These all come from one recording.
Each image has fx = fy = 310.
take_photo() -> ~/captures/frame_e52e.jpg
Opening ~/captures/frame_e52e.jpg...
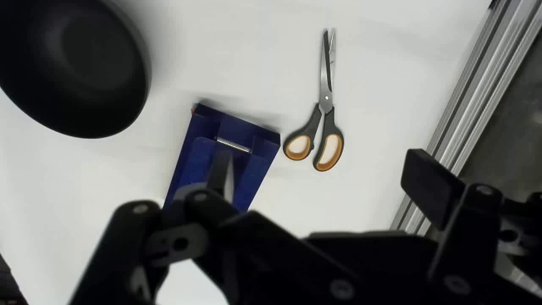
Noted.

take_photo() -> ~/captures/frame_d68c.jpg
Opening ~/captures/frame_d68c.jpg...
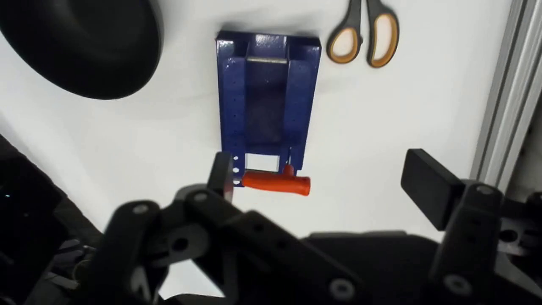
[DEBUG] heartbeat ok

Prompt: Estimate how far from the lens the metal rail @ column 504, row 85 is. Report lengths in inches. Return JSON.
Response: {"result_in": 17}

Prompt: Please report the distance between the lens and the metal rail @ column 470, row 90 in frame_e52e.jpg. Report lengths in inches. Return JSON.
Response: {"result_in": 17}

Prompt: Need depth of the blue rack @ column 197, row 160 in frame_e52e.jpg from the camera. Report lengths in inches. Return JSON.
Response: {"result_in": 17}

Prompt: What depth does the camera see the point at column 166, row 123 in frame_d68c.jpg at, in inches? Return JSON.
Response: {"result_in": 18}

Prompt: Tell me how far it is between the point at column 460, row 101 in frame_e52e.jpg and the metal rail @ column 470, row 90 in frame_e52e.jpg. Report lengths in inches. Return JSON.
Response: {"result_in": 1}

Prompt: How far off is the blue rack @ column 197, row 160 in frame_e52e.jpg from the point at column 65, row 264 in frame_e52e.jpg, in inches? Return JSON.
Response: {"result_in": 16}

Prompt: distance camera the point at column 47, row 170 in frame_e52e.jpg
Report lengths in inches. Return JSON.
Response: {"result_in": 20}

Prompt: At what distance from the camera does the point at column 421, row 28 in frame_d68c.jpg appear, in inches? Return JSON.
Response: {"result_in": 16}

